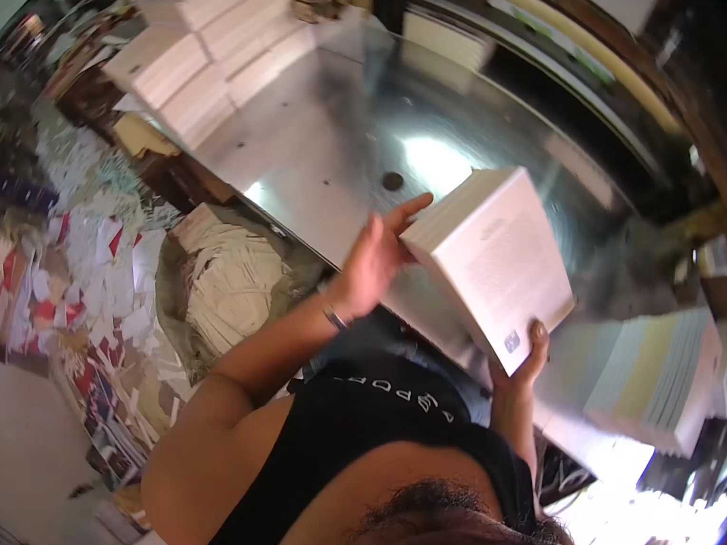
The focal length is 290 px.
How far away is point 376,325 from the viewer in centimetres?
56.3

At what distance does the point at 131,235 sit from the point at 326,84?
127.5 cm

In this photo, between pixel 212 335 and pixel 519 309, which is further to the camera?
pixel 212 335

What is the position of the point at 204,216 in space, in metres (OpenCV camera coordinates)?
(-0.499, -0.179, 0.820)

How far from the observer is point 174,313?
0.643 meters

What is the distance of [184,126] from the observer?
0.439 metres

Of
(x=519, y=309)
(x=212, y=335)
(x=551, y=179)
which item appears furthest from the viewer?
(x=212, y=335)

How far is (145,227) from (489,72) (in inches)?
63.51

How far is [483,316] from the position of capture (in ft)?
0.973

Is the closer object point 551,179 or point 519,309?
point 519,309

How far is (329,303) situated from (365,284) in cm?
4.8

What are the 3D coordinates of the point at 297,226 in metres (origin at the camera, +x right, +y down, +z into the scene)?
(-0.208, -0.145, 0.904)

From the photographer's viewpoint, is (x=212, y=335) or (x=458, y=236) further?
(x=212, y=335)

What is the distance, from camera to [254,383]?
334 millimetres

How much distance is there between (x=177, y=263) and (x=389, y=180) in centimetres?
65.9

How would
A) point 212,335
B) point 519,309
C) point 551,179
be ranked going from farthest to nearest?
point 212,335 > point 551,179 > point 519,309

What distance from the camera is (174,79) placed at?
1.113 feet

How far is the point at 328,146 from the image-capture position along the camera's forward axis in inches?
32.74

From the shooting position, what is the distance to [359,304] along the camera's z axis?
343mm

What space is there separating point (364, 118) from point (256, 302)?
602 millimetres

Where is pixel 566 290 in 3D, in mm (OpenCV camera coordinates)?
(267, 22, 317)

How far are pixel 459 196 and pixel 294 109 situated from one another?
1.792ft

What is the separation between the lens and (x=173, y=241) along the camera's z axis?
74.5 cm
